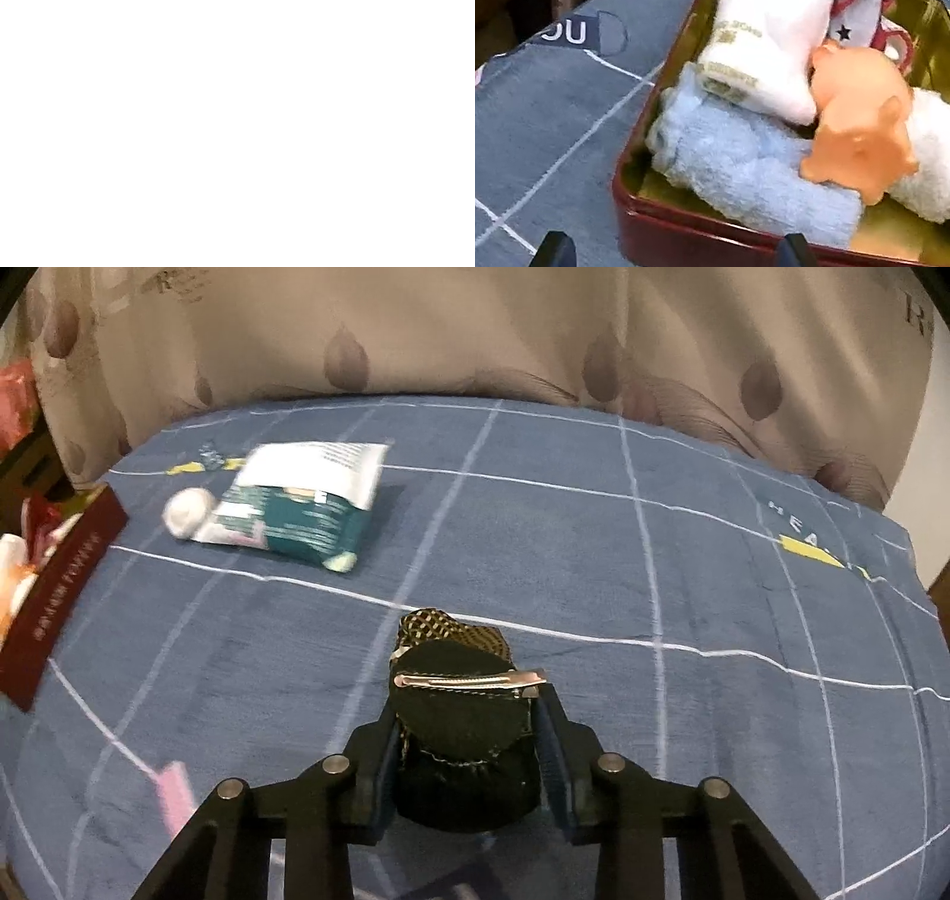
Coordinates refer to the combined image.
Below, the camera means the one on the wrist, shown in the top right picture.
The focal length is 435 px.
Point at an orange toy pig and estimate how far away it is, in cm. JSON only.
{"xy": [858, 130], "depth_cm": 16.4}
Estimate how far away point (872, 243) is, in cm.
19.2
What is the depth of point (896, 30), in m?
0.235
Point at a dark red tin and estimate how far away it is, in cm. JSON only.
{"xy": [755, 260], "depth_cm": 15.4}
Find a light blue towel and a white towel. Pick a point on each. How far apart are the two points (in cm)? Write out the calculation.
Light blue towel: pixel (737, 164), depth ≈ 18.5 cm
White towel: pixel (774, 34), depth ≈ 19.5 cm
Gap in the image plane ≈ 6.2 cm
Depth gap = 19.5 - 18.5 = 1.0 cm
Total distance = √(gap in the image plane² + depth gap²) = √(6.2² + 1.0²) = 6.3 cm
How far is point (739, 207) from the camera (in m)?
0.183
